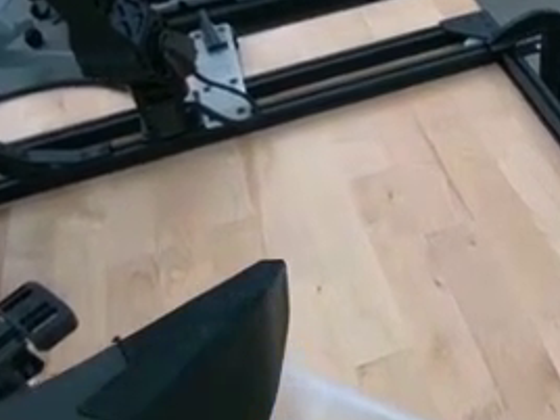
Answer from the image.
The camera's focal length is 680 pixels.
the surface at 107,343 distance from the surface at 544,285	14.2 inches
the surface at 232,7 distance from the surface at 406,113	69.6 inches
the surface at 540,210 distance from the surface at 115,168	17.0 inches
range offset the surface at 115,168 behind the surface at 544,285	8.4 inches
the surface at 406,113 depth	27.8 inches
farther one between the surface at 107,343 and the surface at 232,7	the surface at 232,7
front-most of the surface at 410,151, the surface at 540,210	the surface at 540,210
